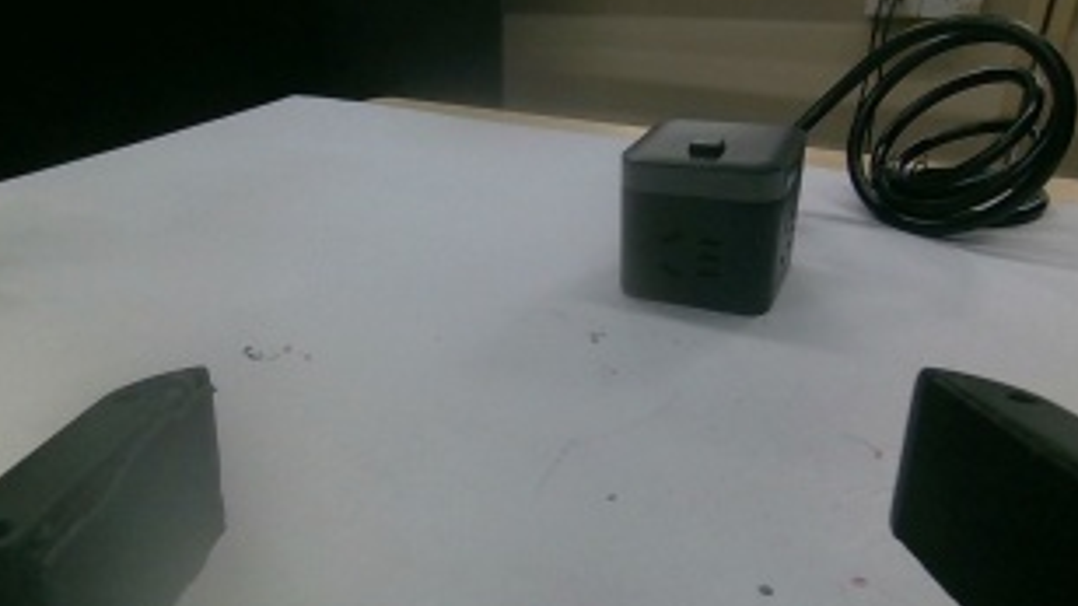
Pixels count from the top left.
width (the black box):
59 mm.
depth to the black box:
265 mm.
